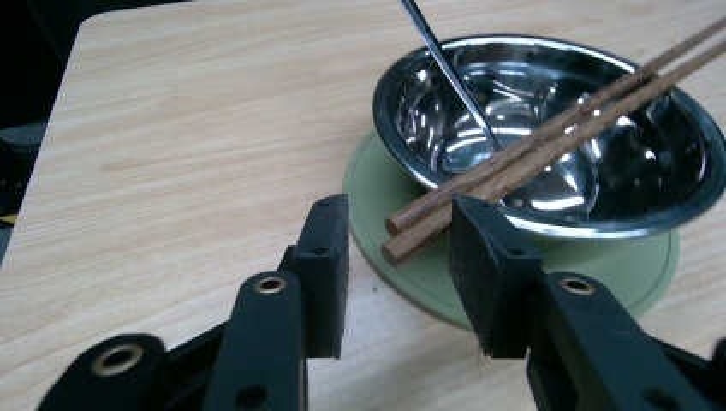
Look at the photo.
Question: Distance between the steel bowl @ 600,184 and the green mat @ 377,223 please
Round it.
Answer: 4 inches

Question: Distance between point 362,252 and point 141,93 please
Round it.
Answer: 8 inches

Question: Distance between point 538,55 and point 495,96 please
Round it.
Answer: 1 inch

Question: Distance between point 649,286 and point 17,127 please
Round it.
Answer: 60 inches

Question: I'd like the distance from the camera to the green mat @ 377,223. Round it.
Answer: 7 inches

